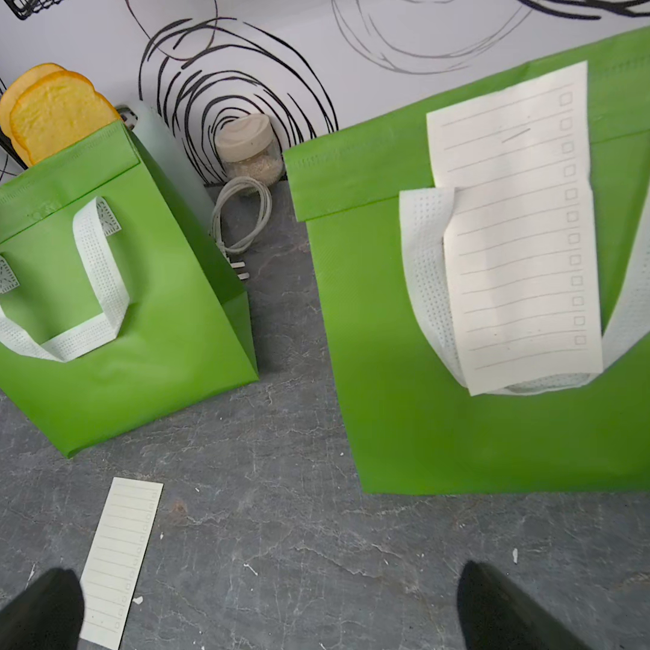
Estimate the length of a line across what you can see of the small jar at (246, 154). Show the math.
Actual size ~ 8.0 cm
Opposite edges: (223, 162), (278, 143)
Apparent size = sqrt((278 - 223)**2 + (162 - 143)**2) = 58 px
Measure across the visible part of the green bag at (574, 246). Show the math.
Actual size ~ 22.3 cm
Opposite edges: (571, 51), (578, 488)
Apparent size = sqrt((578 - 571)**2 + (488 - 51)**2) = 437 px
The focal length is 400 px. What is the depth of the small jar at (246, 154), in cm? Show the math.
Depth = focal length * actual size / apparent size = 400 * 8.0 / 58 = 55.2 cm
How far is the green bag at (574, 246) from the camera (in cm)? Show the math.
Depth = focal length * actual size / apparent size = 400 * 22.3 / 437 = 20.4 cm
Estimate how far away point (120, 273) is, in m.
0.34
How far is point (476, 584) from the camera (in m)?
0.09
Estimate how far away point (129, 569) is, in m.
0.40
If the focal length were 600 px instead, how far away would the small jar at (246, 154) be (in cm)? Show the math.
Depth = focal length * actual size / apparent size = 600 * 8.0 / 58 = 82.8 cm
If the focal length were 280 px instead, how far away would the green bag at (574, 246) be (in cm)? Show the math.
Depth = focal length * actual size / apparent size = 280 * 22.3 / 437 = 14.3 cm
